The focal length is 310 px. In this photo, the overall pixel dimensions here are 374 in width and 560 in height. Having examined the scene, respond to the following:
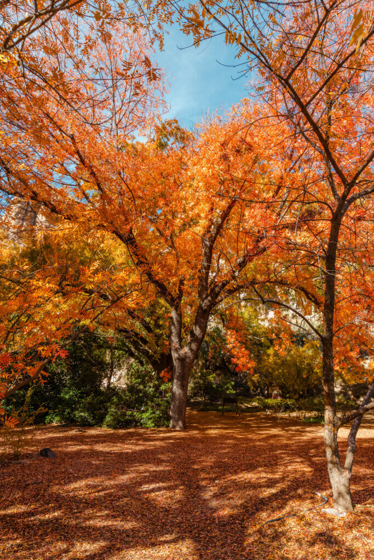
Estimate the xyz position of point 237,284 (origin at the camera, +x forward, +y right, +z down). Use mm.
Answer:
(8180, 1335, 108)

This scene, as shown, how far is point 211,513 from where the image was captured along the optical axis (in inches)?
149

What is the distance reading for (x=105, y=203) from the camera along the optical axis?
6.73 m

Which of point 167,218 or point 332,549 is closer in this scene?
point 332,549

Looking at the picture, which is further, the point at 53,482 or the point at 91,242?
the point at 91,242

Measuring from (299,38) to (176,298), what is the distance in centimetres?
694

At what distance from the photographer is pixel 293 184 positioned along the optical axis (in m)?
6.71

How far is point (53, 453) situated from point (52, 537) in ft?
10.3

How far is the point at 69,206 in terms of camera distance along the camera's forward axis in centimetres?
796

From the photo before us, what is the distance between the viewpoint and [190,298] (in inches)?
388

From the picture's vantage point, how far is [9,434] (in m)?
6.66

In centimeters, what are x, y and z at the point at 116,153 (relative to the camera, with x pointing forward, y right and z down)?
(742, -168, -300)

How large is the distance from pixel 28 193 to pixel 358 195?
6748 millimetres

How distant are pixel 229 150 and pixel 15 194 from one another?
16.2ft

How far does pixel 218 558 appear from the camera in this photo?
9.30ft

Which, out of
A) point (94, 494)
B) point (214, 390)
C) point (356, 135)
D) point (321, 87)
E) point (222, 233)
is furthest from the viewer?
point (214, 390)

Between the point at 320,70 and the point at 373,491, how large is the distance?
17.5 feet

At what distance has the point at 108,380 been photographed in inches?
408

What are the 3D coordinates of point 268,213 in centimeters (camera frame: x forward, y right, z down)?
(698, 182, -150)

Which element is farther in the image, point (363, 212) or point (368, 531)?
point (363, 212)

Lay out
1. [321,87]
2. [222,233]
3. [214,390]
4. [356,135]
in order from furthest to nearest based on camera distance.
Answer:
[214,390], [222,233], [356,135], [321,87]

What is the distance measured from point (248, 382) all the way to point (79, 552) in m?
11.7

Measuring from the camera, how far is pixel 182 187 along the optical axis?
9.87m
